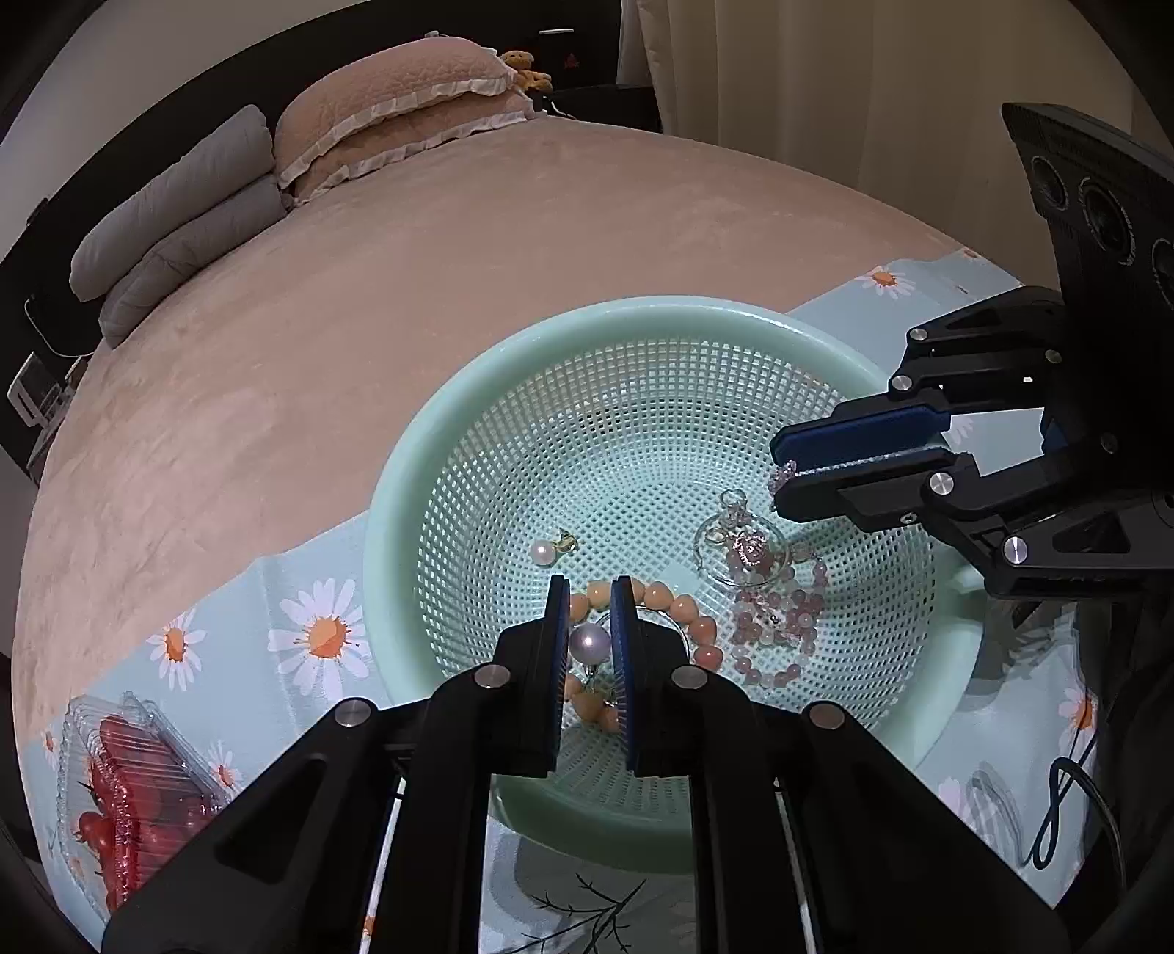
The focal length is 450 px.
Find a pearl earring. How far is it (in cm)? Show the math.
Pixel: (544, 551)
Edge pixels: (531, 558), (574, 537)
Size in pixels = sqrt((574 - 531)**2 + (558 - 537)**2) = 48 px
Real size ~ 2.2 cm
Distance = focal length * real size / size in pixels = 450 * 2.2 / 48 = 20.6 cm
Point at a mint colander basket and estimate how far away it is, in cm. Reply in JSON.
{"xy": [609, 422], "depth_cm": 22.5}
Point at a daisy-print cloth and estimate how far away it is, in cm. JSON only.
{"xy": [250, 664], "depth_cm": 17.1}
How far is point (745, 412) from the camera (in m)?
0.21
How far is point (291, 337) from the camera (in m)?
0.36
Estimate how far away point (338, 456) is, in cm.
25.1
